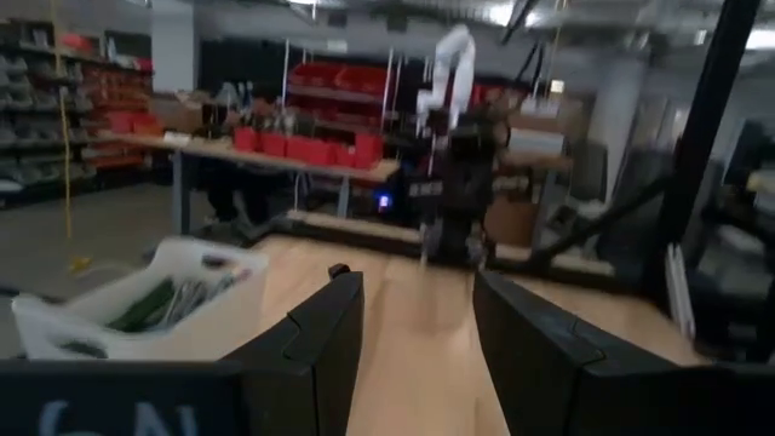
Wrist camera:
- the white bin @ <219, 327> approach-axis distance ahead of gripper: 224 millimeters
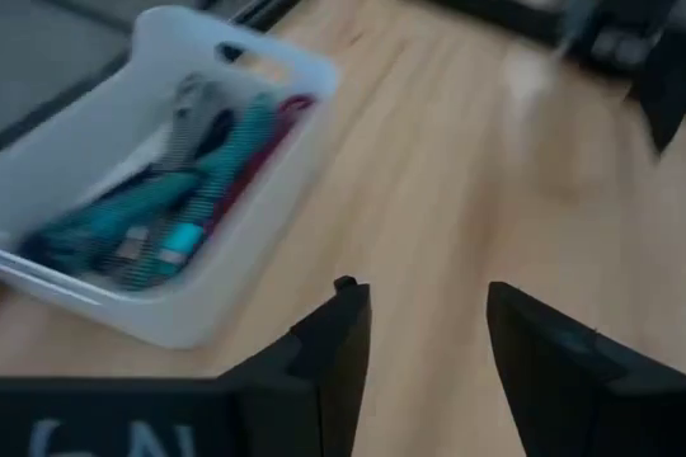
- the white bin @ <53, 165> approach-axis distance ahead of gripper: 138 millimeters
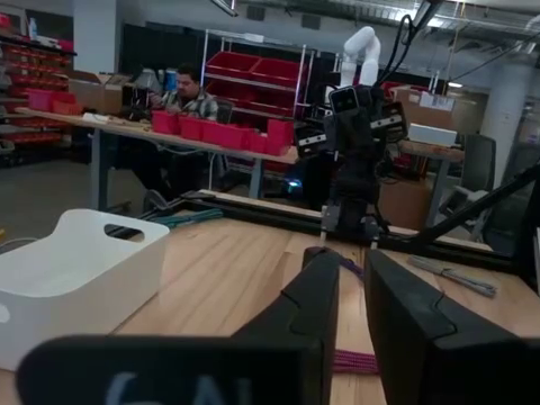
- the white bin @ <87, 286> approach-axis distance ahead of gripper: 174 millimeters
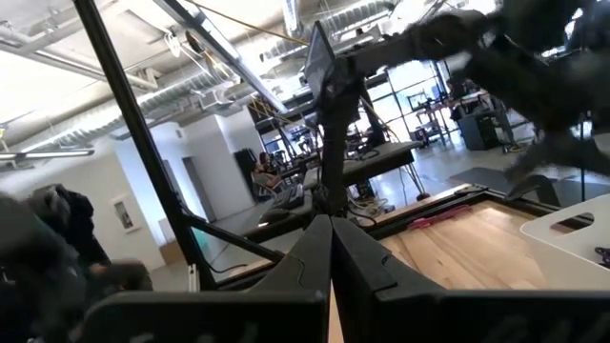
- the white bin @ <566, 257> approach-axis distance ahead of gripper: 172 millimeters
